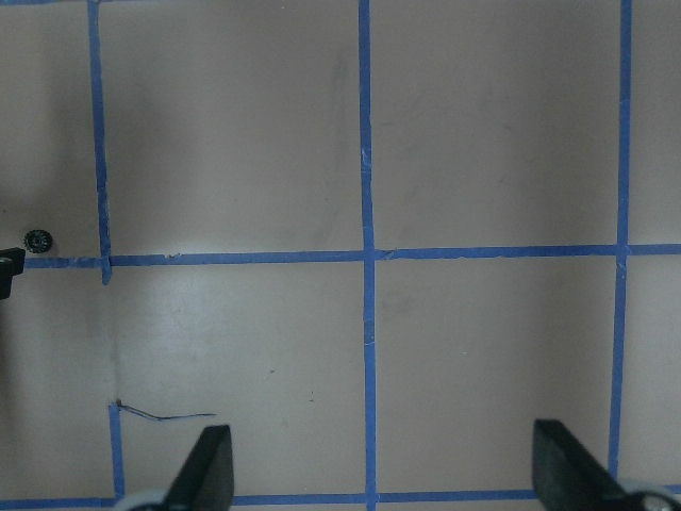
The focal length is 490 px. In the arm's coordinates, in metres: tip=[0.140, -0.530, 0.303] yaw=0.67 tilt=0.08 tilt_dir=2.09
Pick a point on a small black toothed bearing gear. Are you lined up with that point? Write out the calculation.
Small black toothed bearing gear: at (36, 240)
Where the gripper would land: (354, 309)
Gap right in the picture ≈ -0.295 m
Gap up in the picture ≈ 0.074 m
Picture right, in the arm's axes = (cos(yaw), sin(yaw)) = (cos(0.67), sin(0.67)) = (0.784, 0.621)
Picture up, in the arm's axes = (-sin(yaw), cos(yaw)) = (-0.621, 0.784)
Move = gap right * picture right + gap up * picture up = -0.295 * (0.784, 0.621) + 0.074 * (-0.621, 0.784) = (-0.277, -0.125) m
Target = tip + move = (0.140, -0.530) + (-0.277, -0.125) = (-0.137, -0.655) m
Distance to move = sqrt((-0.277)^2 + (-0.125)^2) = 0.304 m
Lined up (within 0.02 m)? 0.304 >= 0.02, so no
